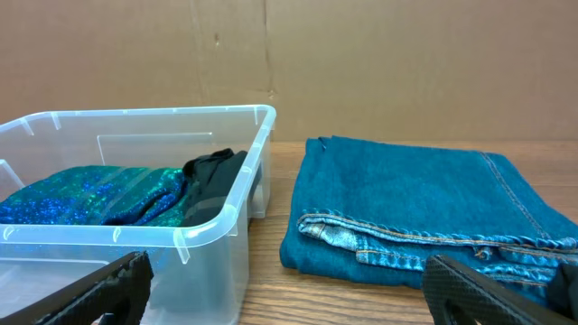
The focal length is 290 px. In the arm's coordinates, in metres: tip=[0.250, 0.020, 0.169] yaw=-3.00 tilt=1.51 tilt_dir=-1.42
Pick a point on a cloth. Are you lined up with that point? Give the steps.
Cloth: pixel (396, 203)
Where the gripper would land if lowered vertically: below the picture
Gap right in the picture ≈ 0.118 m
Gap up in the picture ≈ 0.211 m
Picture right, in the arm's axes = (cos(yaw), sin(yaw)) = (cos(-3.00), sin(-3.00)) = (-0.990, -0.141)
Picture up, in the arm's axes = (-sin(yaw), cos(yaw)) = (0.141, -0.990)
Move = gap right × picture right + gap up × picture up = 0.118 × (-0.990, -0.141) + 0.211 × (0.141, -0.990) = (-0.087, -0.226) m
Target = tip + move = (0.250, 0.020) + (-0.087, -0.226) = (0.163, -0.206) m
Distance to move = √((-0.087)² + (-0.226)²) = 0.242 m
Lined up (within 0.02 m)? 0.242 ≥ 0.02, so no
